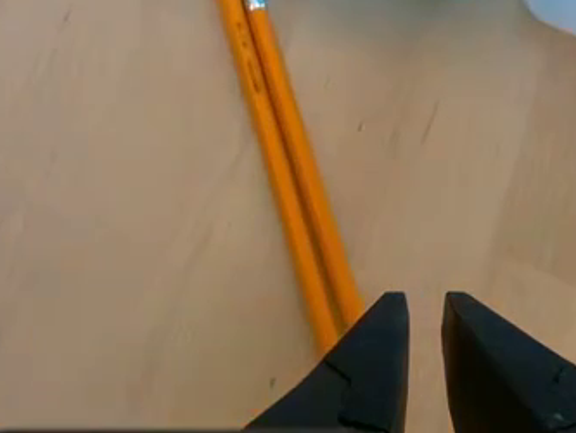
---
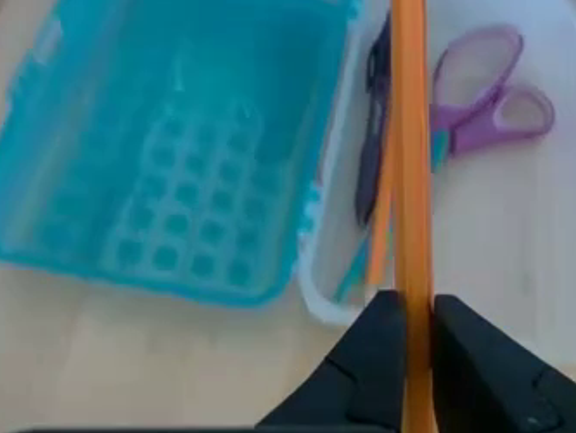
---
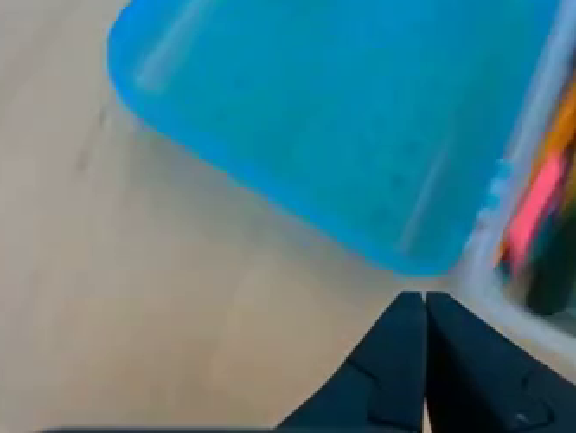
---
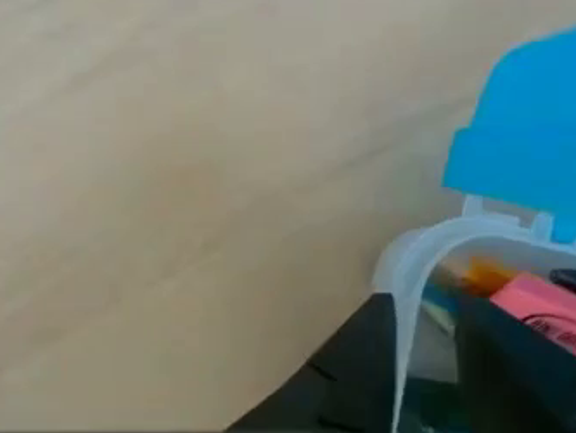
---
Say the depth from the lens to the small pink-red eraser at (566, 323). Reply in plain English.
In camera coordinates, the small pink-red eraser at (566, 323) has a depth of 133 mm.
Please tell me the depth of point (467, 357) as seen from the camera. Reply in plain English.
Point (467, 357) lies at roughly 87 mm from the camera.
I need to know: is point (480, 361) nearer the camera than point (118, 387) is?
Yes.
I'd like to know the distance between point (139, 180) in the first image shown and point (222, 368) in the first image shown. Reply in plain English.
Between point (139, 180) in the first image shown and point (222, 368) in the first image shown, the distance is 67 mm.
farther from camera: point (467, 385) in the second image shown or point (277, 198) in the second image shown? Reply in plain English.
As for point (467, 385) in the second image shown and point (277, 198) in the second image shown, the farther away is point (277, 198) in the second image shown.
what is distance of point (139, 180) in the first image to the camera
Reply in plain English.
Looking through the camera, point (139, 180) in the first image is about 195 mm away.
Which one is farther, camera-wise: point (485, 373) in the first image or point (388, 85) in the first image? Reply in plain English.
In terms of distance to the camera, between point (485, 373) in the first image and point (388, 85) in the first image the larger belongs to point (388, 85) in the first image.
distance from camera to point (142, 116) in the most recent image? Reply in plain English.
From where the picture was taken, point (142, 116) in the most recent image is about 130 mm away.
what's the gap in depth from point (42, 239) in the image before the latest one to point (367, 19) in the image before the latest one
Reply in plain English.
With point (42, 239) in the image before the latest one set to zero depth, point (367, 19) in the image before the latest one sits at 47 mm.
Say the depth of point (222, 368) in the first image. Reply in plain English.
Relative to the camera, point (222, 368) in the first image sits at a depth of 185 mm.
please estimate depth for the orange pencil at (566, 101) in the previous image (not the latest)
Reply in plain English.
Measured from the camera, the orange pencil at (566, 101) in the previous image (not the latest) is 234 mm away.
